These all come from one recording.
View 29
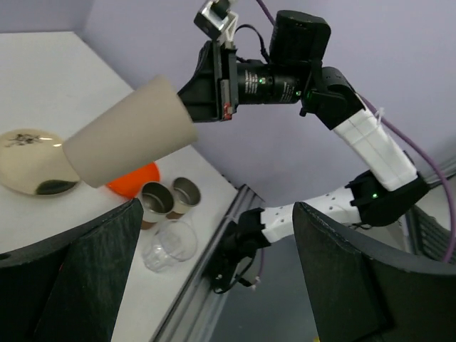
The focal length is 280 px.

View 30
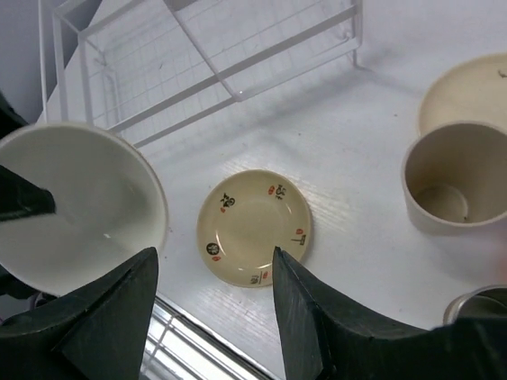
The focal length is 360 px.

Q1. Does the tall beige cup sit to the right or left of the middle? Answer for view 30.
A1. Right

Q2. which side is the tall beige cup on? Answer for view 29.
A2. Left

